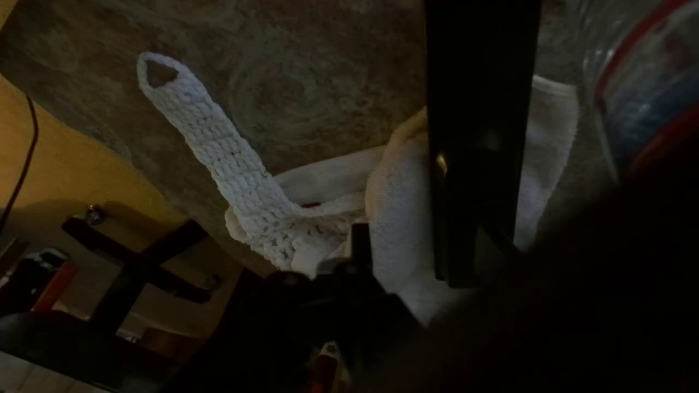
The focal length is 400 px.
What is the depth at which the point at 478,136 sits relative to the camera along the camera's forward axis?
0.18m

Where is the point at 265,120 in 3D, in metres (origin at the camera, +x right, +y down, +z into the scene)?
(-0.055, -0.050, 0.255)

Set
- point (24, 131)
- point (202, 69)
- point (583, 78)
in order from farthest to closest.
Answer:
point (24, 131), point (202, 69), point (583, 78)

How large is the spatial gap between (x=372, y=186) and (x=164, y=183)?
20.0 cm

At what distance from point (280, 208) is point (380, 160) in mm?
93

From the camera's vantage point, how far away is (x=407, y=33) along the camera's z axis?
193mm

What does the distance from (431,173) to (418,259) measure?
0.07m

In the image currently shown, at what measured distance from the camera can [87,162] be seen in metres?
1.33

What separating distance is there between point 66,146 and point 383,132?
55.16 inches

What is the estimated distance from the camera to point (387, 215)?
8.83 inches

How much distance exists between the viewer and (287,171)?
0.935ft

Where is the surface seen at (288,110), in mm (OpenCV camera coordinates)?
(-39, -55, 244)

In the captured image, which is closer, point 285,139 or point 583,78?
point 583,78

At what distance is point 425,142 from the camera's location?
0.689 ft

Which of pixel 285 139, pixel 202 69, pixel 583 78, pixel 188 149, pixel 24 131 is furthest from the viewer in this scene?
pixel 24 131

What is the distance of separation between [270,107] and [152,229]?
1.54 meters

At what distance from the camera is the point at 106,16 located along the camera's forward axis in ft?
0.71

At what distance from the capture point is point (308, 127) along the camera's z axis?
25.3cm

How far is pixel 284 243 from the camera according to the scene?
31.6 cm

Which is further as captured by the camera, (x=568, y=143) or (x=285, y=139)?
(x=285, y=139)

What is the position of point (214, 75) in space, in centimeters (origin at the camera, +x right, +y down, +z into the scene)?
(-8.0, -7.3, 23.4)

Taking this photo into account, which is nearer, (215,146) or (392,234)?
(392,234)

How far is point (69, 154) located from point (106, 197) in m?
0.21
